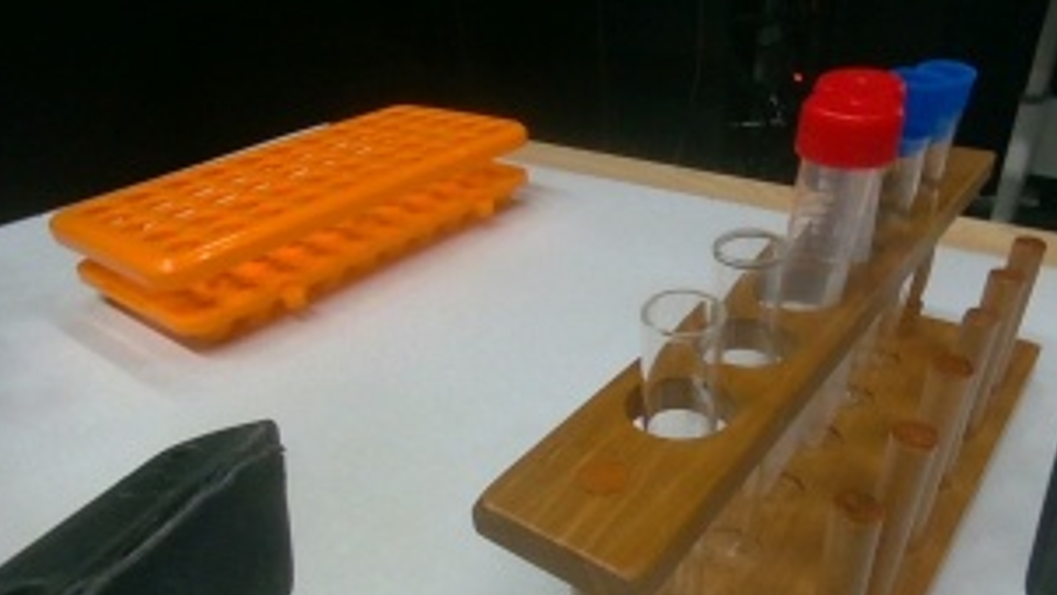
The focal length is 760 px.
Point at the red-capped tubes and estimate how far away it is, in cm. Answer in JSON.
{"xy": [852, 124], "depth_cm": 15.4}
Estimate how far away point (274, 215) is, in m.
0.374
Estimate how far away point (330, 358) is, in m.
0.347
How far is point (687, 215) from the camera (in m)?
0.460
